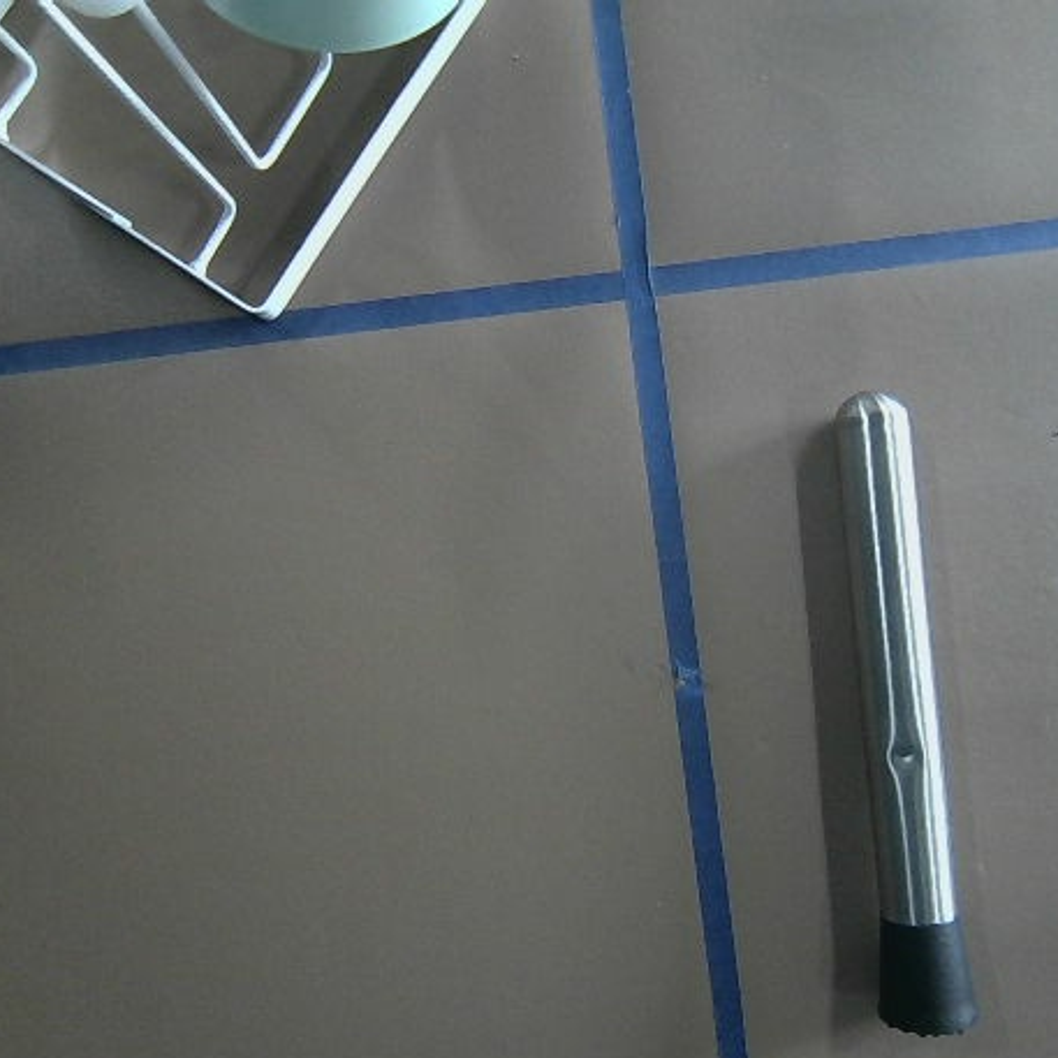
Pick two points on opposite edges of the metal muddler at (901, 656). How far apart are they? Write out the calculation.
Physical size ≈ 20.8 cm
Edges: (881, 395), (930, 1034)
Size in pixels = √((930 - 881)² + (1034 - 395)²) = 641 px
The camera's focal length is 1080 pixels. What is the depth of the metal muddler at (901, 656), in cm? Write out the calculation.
Distance = focal length · physical size / size in pixels = 1080 · 20.8 / 641 = 35.0 cm
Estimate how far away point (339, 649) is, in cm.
36.0
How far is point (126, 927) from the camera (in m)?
0.360
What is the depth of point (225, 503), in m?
0.357
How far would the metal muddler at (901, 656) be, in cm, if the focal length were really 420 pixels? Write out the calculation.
Distance = focal length · physical size / size in pixels = 420 · 20.8 / 641 = 13.6 cm
